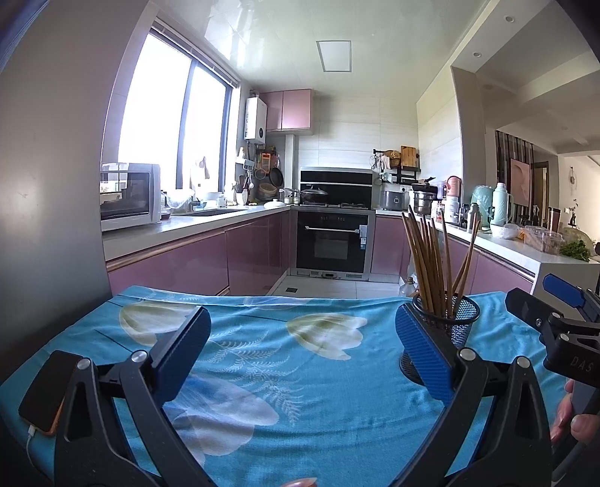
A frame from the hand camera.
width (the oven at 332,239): 87 centimeters
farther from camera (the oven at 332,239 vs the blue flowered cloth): the oven
